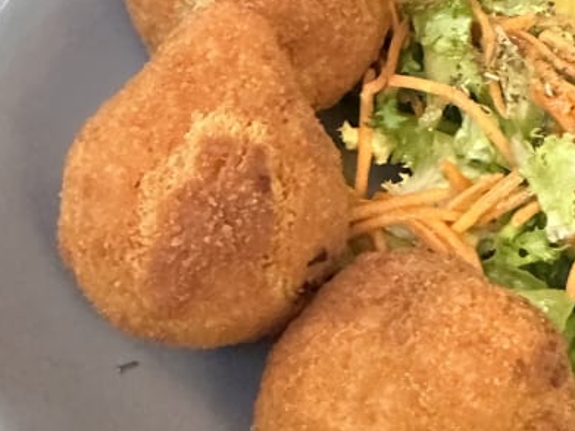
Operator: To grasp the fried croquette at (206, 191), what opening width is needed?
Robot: Approximately 0.073m.
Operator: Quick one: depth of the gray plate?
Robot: Approximately 0.478m.
